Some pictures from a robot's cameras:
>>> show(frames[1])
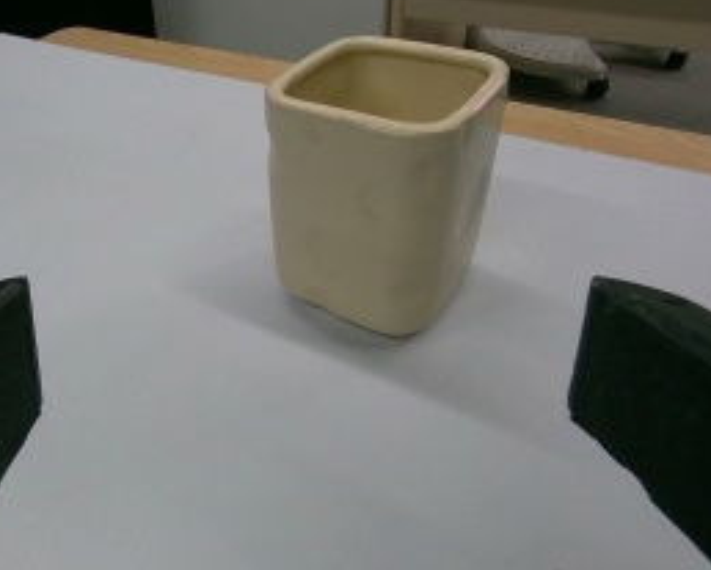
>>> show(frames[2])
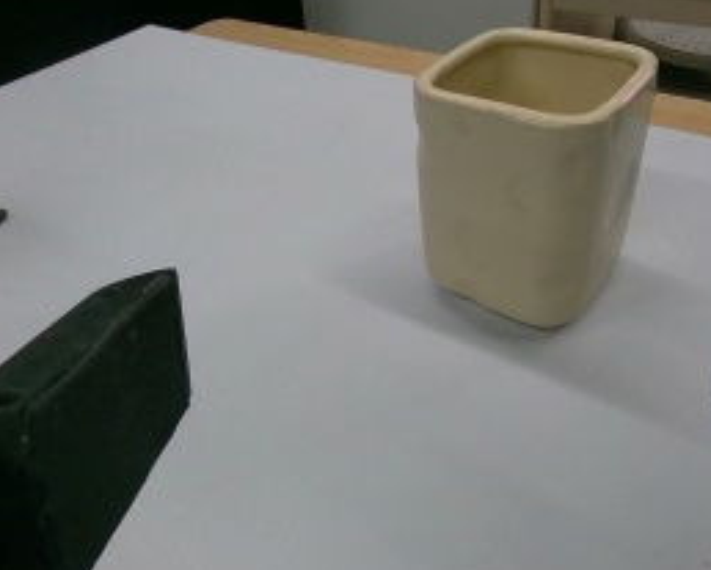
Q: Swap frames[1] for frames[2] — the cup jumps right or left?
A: right
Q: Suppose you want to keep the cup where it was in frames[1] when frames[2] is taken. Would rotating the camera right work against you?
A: no
